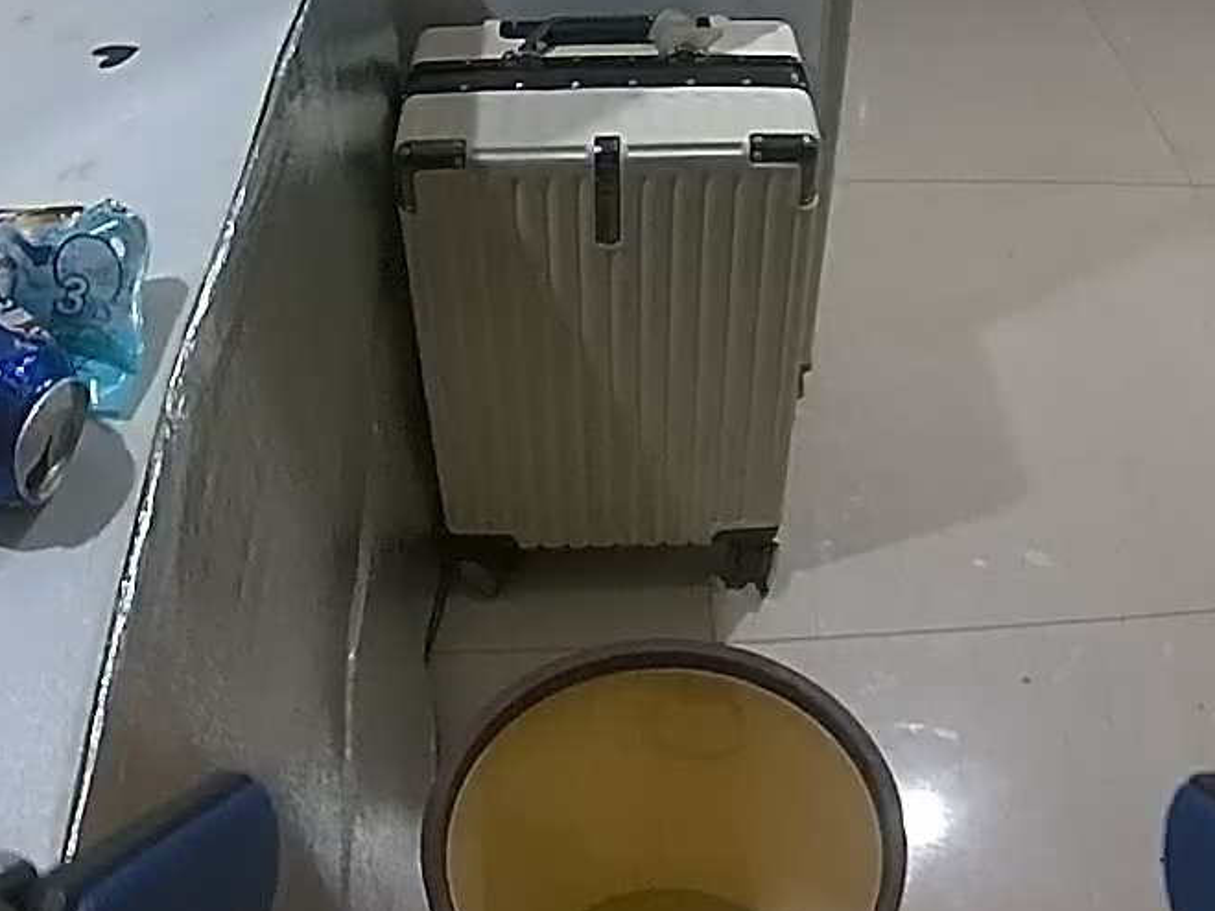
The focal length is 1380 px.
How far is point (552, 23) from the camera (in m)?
1.16
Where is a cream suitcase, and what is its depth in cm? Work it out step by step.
Pixel: (614, 220)
Opposite edges: (414, 298), (815, 303)
Span in the image = √((815 - 414)² + (303 - 298)²) = 401 px
Real span ≈ 34.2 cm
Distance from the camera = focal length × real span / span in the image = 1380 × 34.2 / 401 = 117.7 cm
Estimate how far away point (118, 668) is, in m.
0.45
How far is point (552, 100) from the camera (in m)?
1.09
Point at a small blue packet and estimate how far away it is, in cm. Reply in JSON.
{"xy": [72, 270], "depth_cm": 52.9}
